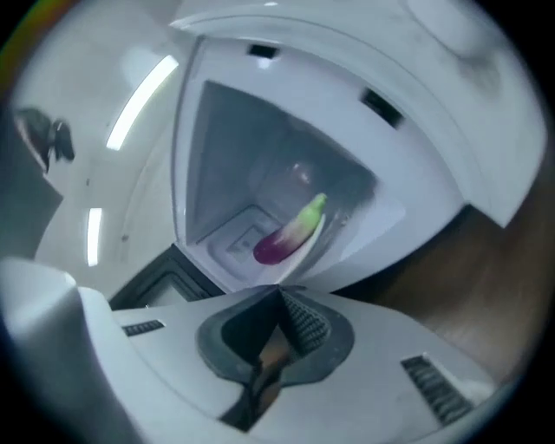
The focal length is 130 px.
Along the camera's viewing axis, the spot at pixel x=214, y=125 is 0.112 m out.
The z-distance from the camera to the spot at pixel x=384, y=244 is 0.083 m.
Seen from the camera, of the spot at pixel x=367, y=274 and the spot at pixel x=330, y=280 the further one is the spot at pixel x=330, y=280.
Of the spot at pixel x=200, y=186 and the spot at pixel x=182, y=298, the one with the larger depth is the spot at pixel x=182, y=298.
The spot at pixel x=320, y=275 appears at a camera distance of 0.127 m.
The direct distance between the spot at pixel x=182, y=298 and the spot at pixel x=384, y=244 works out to 0.324 m.
